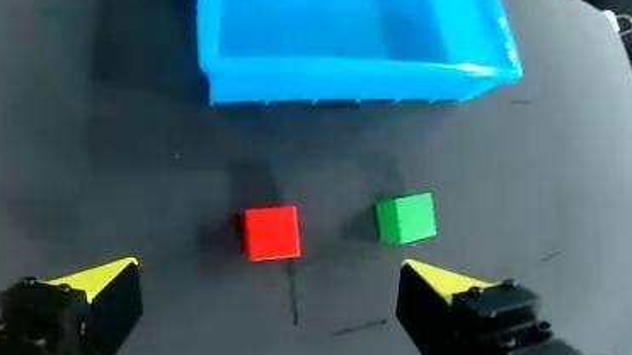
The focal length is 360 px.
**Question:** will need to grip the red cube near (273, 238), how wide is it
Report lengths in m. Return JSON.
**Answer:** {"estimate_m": 0.031}

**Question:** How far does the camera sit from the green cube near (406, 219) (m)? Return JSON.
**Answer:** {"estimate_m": 0.216}

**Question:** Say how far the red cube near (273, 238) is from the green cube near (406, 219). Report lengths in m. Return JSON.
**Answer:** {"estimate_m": 0.088}

